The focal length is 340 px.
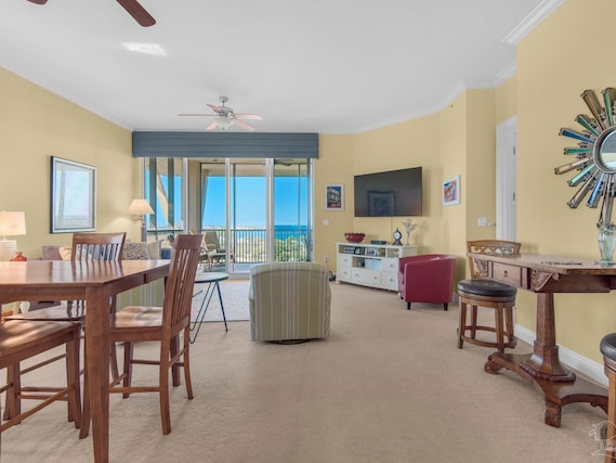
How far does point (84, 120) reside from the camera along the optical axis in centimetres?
528

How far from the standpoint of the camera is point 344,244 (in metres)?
6.23

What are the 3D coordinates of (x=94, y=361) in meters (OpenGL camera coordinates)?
(-0.92, -0.56, -1.50)

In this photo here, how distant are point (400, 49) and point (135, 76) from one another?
3167mm

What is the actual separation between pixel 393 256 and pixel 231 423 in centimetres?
414

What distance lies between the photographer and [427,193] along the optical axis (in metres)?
5.55

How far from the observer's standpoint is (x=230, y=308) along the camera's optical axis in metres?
4.53

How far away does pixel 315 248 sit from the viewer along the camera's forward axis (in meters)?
6.77

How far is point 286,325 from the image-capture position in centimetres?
313

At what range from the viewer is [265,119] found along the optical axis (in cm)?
605

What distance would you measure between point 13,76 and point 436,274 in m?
5.53

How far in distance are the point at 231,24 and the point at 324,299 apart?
2657 mm

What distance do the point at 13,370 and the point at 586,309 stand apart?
3.62 meters

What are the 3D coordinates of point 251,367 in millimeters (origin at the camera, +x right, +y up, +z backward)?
(-432, -1040, -2653)

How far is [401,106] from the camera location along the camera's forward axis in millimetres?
5476

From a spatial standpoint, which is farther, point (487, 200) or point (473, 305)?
point (487, 200)

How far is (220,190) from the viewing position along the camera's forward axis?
7.03m

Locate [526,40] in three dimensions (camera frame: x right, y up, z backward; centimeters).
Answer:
(202, 175, -315)

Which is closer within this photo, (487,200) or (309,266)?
(309,266)

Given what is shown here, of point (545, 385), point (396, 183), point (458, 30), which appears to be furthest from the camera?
point (396, 183)

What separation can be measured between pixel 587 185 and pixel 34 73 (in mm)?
5777

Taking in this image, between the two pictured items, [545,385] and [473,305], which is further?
[473,305]

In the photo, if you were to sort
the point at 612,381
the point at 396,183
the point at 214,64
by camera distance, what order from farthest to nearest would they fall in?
the point at 396,183 > the point at 214,64 > the point at 612,381
